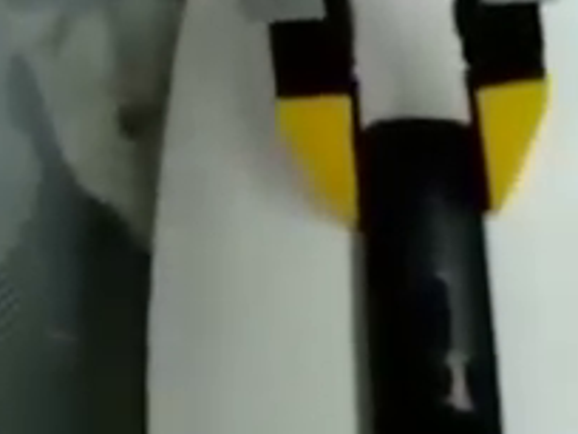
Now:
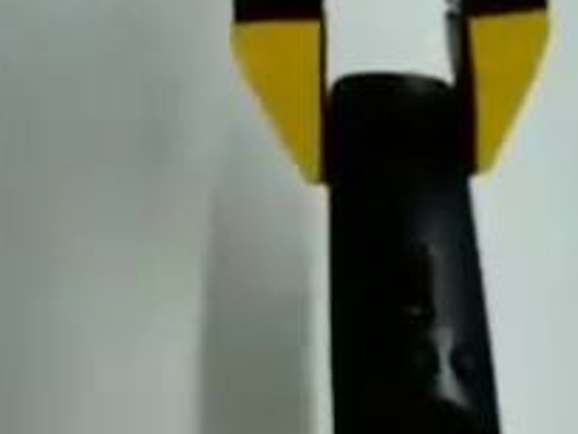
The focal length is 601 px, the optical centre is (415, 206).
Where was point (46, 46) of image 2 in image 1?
out of view
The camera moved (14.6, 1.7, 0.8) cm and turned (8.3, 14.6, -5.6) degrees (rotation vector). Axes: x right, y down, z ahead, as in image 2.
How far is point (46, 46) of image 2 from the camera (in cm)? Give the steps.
Match in image 1: out of view, so can't triangulate
Depth by eye ≈ 24.7 cm
